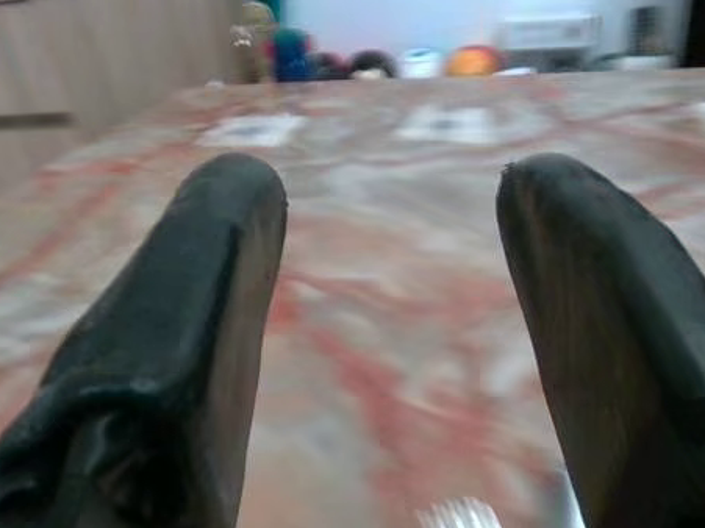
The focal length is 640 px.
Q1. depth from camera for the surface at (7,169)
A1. About 1012 millimeters

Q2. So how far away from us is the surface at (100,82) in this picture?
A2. About 961 millimeters

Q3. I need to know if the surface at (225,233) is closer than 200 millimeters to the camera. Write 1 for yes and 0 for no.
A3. 1

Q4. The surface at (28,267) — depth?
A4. About 481 millimeters

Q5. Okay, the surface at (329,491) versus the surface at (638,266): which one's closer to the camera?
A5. The surface at (638,266)

